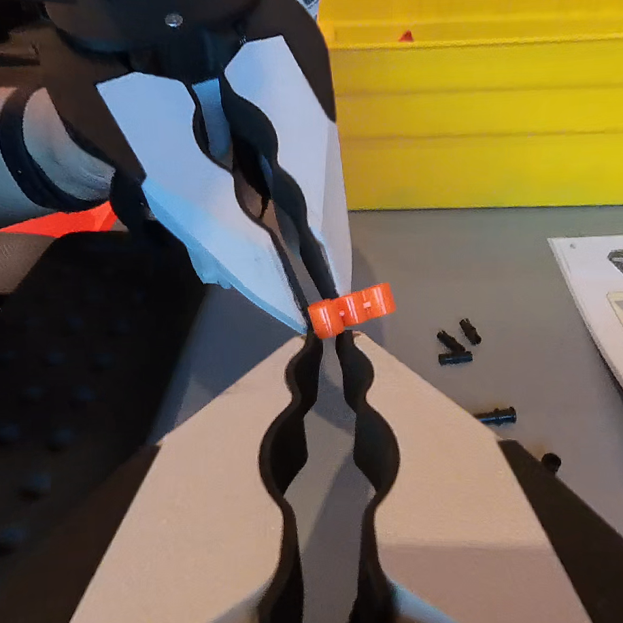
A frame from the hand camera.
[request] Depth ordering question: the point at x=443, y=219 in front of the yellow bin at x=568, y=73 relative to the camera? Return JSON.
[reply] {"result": false}
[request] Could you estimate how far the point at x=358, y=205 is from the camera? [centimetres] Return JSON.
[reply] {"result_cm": 37}
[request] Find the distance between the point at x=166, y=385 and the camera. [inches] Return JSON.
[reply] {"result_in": 10}
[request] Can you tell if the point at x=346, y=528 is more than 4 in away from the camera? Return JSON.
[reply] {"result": true}
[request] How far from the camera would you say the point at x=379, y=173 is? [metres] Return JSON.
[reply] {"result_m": 0.35}
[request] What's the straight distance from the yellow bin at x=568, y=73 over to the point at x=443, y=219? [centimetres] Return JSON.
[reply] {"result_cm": 10}
